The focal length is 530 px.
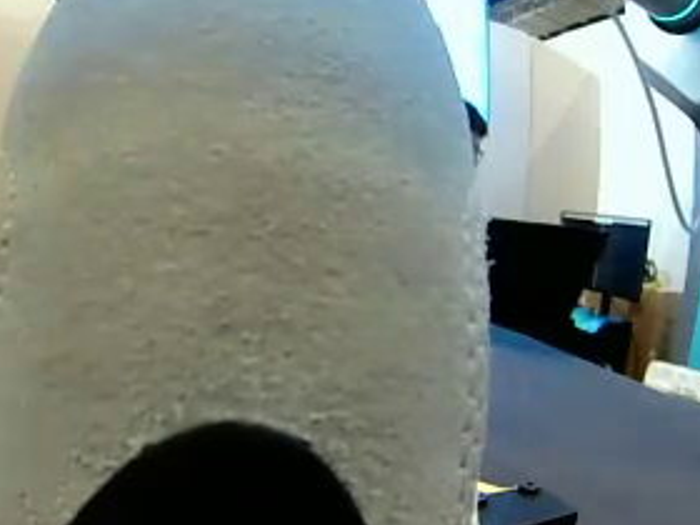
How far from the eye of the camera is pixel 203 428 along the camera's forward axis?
5.4cm

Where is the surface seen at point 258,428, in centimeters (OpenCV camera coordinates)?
(-0.9, 1.8, 5.5)

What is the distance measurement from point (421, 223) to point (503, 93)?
2.636m

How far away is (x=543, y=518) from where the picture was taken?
3.71 inches

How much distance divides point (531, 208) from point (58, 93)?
9.121 ft

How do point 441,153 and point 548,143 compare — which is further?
point 548,143

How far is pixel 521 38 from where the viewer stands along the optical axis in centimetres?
250.4

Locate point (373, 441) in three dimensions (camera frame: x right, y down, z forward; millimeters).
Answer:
(4, 21, 60)

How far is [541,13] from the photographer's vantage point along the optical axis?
4074mm

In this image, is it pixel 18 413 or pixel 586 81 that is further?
pixel 586 81

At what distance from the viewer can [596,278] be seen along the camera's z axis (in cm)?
245.3

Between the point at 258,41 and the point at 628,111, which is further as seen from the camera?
the point at 628,111

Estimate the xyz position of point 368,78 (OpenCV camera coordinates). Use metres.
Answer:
(0.003, -0.024, 0.067)

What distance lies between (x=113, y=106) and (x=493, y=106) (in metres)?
2.578

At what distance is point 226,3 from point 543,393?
328mm

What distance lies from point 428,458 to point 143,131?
0.052m

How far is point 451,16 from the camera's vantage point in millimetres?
1742

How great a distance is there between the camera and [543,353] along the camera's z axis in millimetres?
445

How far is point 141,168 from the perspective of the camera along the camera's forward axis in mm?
56

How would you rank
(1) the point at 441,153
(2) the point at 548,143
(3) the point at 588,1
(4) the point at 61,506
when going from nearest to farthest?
1. (4) the point at 61,506
2. (1) the point at 441,153
3. (2) the point at 548,143
4. (3) the point at 588,1

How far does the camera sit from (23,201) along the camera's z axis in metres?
0.056

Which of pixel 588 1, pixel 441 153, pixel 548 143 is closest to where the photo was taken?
pixel 441 153
